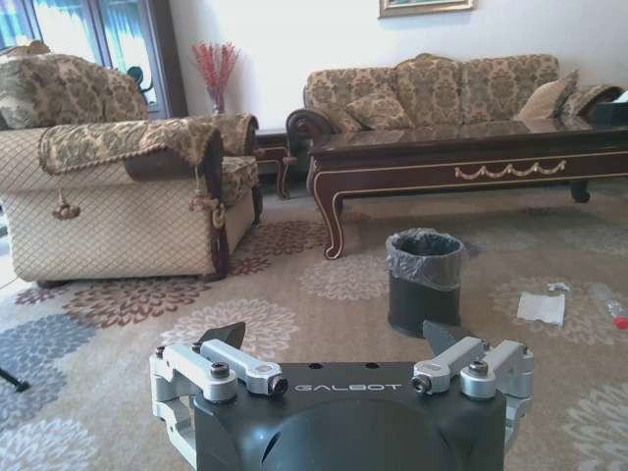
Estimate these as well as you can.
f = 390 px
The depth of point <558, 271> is 1.49 m.
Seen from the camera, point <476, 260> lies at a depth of 1.65 m.
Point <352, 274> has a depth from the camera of 1.62 m.
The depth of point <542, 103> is 2.79 m.
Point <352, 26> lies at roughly 3.30 m from the camera.
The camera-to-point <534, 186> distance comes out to 2.66 m.
